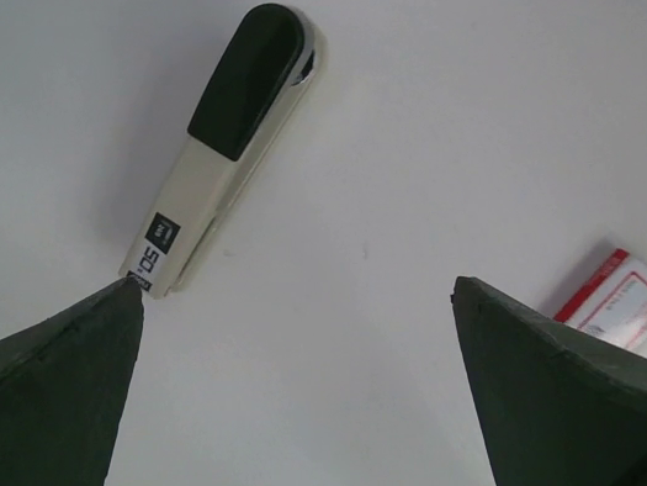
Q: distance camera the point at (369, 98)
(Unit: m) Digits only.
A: 0.265
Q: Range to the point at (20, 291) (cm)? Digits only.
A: 28.5
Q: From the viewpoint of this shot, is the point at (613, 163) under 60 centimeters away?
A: yep
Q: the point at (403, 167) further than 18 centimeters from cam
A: yep
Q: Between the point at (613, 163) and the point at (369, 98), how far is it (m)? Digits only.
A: 0.126
